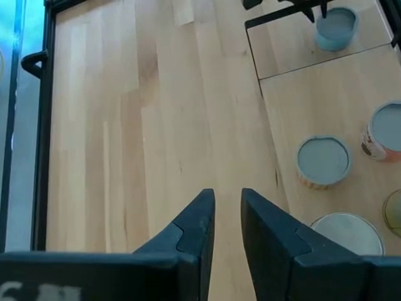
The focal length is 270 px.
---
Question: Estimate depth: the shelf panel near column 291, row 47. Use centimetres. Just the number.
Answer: 49.7

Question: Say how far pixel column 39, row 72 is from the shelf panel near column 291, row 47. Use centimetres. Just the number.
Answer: 60.9

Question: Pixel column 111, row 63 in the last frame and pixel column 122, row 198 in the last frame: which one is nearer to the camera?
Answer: pixel column 122, row 198 in the last frame

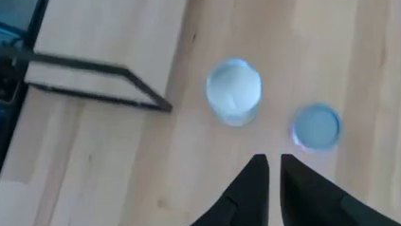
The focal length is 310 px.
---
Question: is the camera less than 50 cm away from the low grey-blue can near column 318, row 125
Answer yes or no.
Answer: Yes.

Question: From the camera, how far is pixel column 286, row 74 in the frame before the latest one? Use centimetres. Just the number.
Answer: 44.3

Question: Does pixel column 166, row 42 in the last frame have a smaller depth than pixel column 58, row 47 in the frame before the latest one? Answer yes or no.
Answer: Yes.

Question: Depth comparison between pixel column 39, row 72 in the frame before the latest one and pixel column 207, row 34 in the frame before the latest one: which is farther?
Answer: pixel column 39, row 72 in the frame before the latest one

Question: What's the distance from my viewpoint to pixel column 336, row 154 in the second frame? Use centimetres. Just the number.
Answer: 41.7

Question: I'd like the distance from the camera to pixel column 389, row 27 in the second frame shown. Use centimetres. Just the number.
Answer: 44.2

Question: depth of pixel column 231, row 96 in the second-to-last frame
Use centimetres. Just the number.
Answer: 51.0

